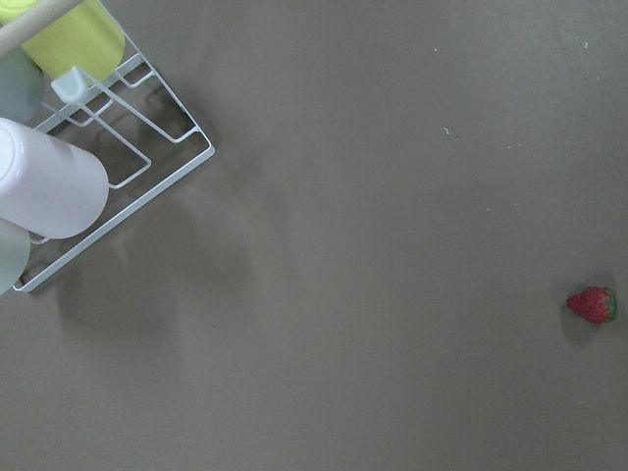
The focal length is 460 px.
is the spot at (518, 184) further away than 200 millimetres from cam
Answer: Yep.
How far is it from the spot at (264, 259) over to the spot at (532, 216)? (in millimeters) Roughly is fine.
Answer: 249 millimetres.
Say the depth of the spot at (13, 76). (in millimeters) Roughly is fine.
Answer: 352 millimetres.
what depth is the spot at (532, 216) at
(in millimeters) Roughly is fine.
Answer: 417 millimetres.
Work out how far the spot at (264, 259) is from the camera's viewpoint. (in millimeters) Roughly is fine.
Answer: 426 millimetres.
Estimate how far from the lens the spot at (226, 248) is. (in millimeters) Roughly is fine.
Answer: 431 millimetres.
For this image, determine the depth of the spot at (338, 196). (in millimeters) Roughly is fine.
Answer: 433 millimetres.
What depth would a depth sensor at the camera report for the spot at (305, 315)? (in millimeters) Roughly is fine.
Answer: 413 millimetres.
